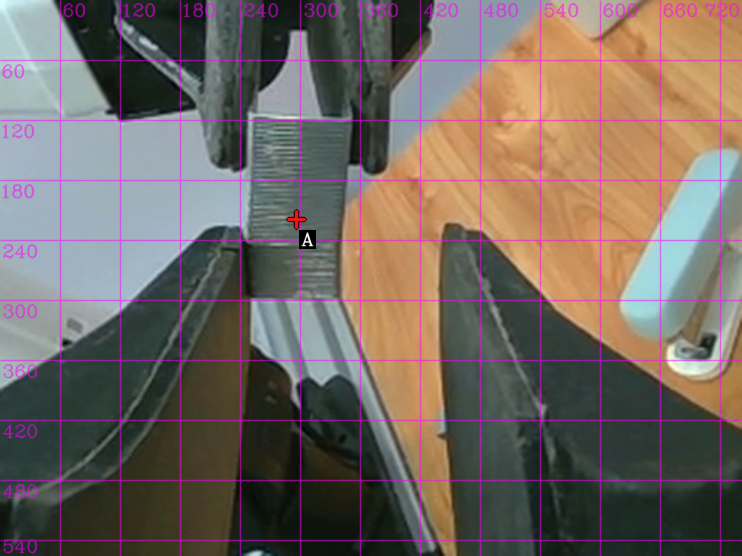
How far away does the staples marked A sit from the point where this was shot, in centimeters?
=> Approximately 13 centimetres.
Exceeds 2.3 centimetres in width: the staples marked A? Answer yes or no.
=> No.
